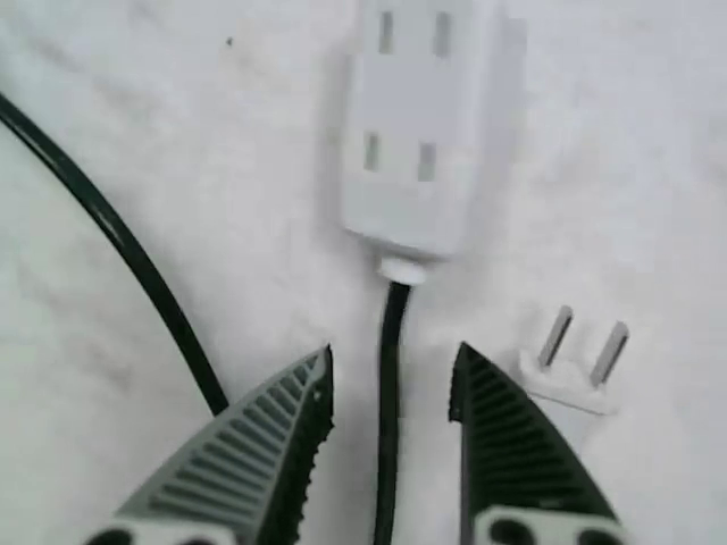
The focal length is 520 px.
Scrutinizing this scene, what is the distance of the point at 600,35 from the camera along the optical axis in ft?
0.359

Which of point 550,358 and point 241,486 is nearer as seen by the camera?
point 241,486

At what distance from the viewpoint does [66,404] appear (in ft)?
0.511

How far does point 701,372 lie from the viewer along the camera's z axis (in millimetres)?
126

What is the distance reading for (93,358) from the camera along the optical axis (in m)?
0.150

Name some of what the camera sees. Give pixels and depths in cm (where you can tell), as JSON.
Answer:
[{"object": "counter", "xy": [636, 170], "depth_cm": 11.6}, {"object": "white outlet socket", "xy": [415, 126]}, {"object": "black cord", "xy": [389, 455]}, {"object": "loose two-prong plug", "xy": [574, 368], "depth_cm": 13.0}]

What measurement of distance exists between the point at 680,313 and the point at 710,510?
5.8cm

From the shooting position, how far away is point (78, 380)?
153 mm

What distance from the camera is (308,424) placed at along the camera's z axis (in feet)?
0.350

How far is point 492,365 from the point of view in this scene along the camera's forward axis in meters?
0.116

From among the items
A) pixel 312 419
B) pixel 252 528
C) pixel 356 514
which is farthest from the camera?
pixel 356 514

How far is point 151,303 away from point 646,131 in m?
0.130

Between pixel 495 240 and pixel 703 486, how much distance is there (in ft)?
0.284

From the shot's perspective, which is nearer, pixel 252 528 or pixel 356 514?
pixel 252 528

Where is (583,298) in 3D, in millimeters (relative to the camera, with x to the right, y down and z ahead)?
(56, 8, 125)

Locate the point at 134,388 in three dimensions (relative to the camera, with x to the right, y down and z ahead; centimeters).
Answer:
(-6.4, 3.6, 15.1)

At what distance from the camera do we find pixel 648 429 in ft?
0.434
